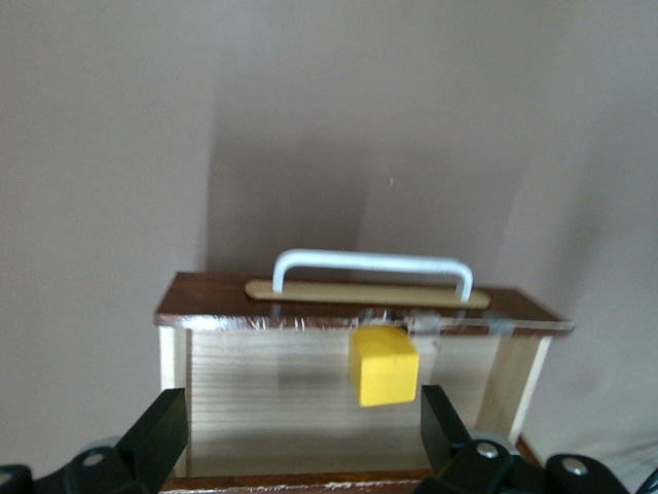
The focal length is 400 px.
Can you measure the tray at (x=268, y=401) to the handle at (x=371, y=261)?
0.175 metres
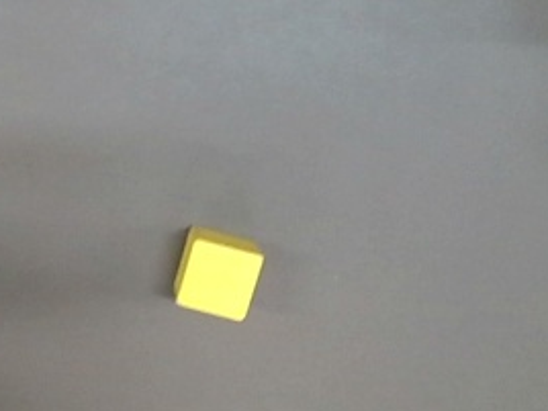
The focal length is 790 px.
Can you measure the spot at (x=29, y=168) to the spot at (x=227, y=381)?
0.223 metres
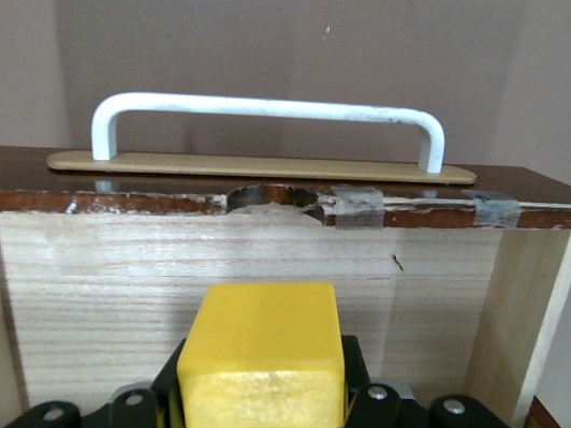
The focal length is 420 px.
Can you measure the spot at (x=207, y=322) to the block at (x=262, y=369)?
0.030 metres
